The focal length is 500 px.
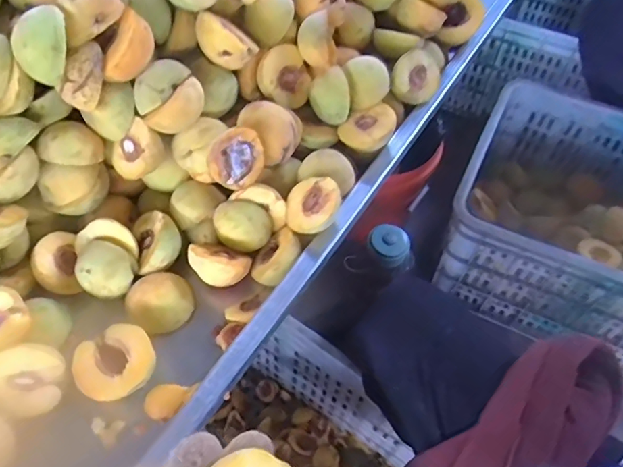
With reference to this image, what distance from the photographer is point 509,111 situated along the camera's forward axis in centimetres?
102.2

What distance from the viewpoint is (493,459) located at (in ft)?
1.410

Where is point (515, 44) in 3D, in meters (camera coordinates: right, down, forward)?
(0.462, -0.427, 1.135)

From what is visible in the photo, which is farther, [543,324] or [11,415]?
[543,324]

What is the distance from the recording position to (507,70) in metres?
1.177

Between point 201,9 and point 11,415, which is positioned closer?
point 11,415

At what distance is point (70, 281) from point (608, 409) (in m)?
0.524

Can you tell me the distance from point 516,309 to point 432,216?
0.883 ft

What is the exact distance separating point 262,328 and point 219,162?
0.550 ft

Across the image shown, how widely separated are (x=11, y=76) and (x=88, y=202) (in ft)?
0.447

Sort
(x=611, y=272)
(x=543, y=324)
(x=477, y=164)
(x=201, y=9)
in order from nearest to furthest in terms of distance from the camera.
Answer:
(x=201, y=9)
(x=611, y=272)
(x=477, y=164)
(x=543, y=324)

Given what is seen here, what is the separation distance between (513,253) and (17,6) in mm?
751

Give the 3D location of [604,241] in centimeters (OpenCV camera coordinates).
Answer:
(54.7, 1.6, 93.8)

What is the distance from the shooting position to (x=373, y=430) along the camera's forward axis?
2.403 feet

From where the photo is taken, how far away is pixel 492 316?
1002 mm

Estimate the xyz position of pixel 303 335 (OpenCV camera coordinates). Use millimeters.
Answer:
(-11, 134, 657)

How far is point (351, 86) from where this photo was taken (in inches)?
22.63

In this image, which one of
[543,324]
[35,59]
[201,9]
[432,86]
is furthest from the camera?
[543,324]

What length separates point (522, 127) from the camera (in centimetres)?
105.8

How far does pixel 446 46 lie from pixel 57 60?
0.509 m

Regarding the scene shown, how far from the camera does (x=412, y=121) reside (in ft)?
2.048

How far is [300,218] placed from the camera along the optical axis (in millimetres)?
516
